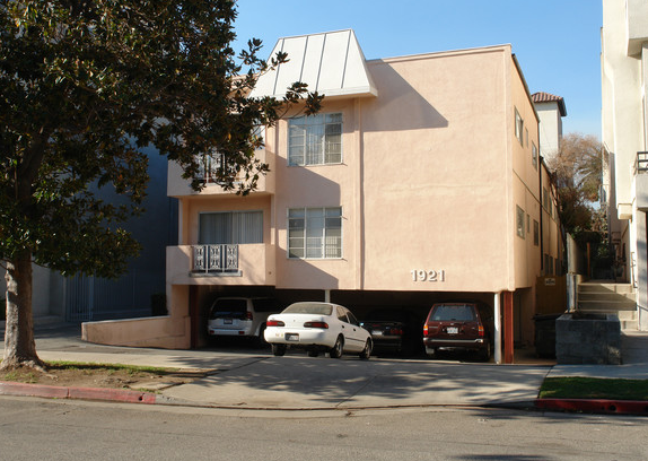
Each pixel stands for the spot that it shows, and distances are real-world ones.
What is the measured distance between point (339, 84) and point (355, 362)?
10.5 m

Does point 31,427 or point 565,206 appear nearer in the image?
point 31,427

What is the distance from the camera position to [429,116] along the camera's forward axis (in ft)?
69.3

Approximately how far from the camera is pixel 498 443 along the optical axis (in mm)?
7480

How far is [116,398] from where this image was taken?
10462 millimetres

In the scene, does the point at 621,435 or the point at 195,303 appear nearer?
the point at 621,435

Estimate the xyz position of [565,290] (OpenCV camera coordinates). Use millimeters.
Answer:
(9578, 2398, 26549)

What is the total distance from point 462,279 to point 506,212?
96.2 inches

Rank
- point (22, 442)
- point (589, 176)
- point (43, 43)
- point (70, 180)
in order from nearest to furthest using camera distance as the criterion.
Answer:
point (22, 442) < point (43, 43) < point (70, 180) < point (589, 176)

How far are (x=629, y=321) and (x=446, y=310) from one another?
205 inches

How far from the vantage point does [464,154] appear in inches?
817

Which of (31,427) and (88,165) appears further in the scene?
(88,165)

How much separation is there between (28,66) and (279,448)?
24.9ft

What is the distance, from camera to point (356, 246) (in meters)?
21.8

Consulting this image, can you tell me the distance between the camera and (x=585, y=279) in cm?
3580

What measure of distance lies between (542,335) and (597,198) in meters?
26.2

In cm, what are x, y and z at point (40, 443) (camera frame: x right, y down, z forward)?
(-314, 235, 743)

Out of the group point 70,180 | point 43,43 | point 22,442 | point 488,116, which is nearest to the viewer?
point 22,442

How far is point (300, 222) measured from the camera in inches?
889

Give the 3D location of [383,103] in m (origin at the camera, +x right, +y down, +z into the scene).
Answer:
(1.92, -4.12, 21.58)

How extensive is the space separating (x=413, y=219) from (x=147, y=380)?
11.7 metres

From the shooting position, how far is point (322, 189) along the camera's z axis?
72.9 ft

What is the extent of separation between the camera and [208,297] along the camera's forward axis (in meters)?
25.2
